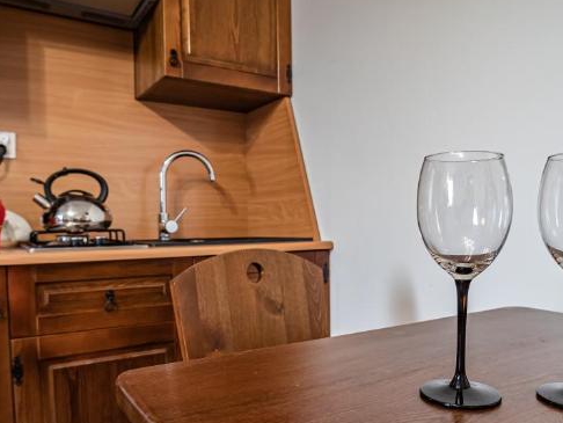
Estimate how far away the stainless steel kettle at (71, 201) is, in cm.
167.5
